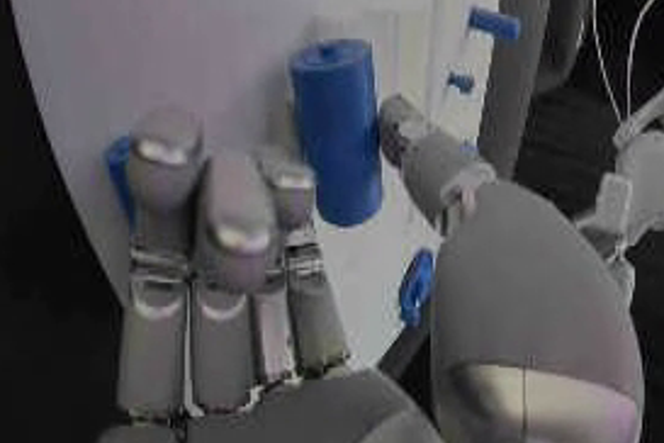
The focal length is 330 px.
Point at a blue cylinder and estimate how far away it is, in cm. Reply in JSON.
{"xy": [336, 105], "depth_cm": 12.5}
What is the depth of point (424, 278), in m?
0.347
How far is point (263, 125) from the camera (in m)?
0.139
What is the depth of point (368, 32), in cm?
17.2
